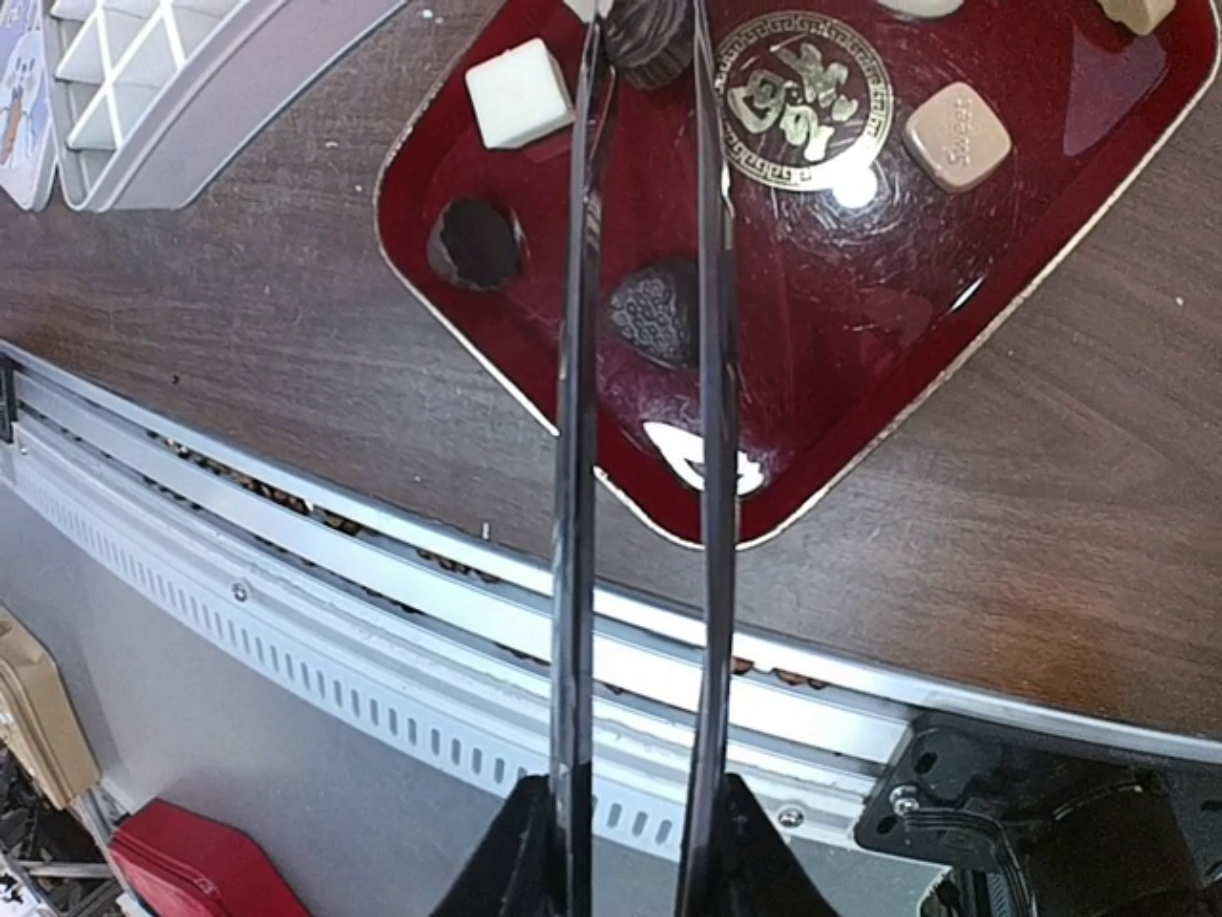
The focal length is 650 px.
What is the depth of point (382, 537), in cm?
25.3
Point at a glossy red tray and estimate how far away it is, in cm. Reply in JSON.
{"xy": [867, 295], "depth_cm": 17.1}
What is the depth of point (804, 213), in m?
0.170
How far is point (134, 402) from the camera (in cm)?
28.7
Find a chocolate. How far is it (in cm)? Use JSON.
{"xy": [655, 304], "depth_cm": 17.3}
